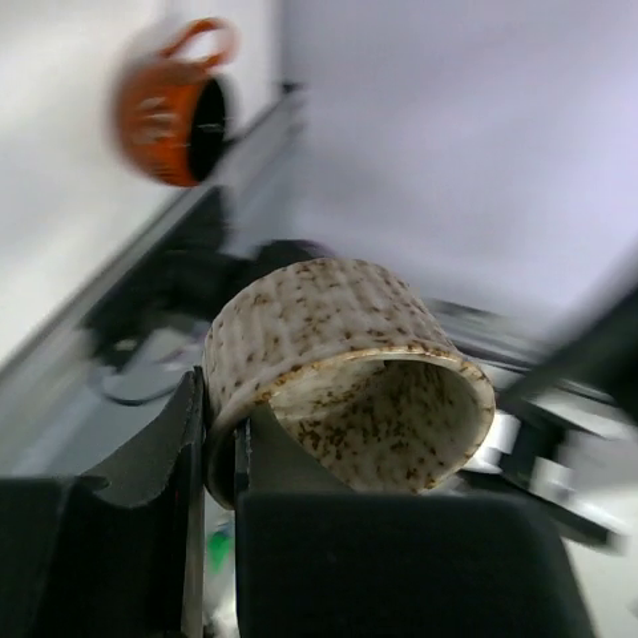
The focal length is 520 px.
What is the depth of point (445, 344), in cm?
11.2
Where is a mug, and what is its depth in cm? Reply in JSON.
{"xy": [172, 112], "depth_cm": 31.8}
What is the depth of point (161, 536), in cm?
4.6
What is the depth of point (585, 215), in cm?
56.1
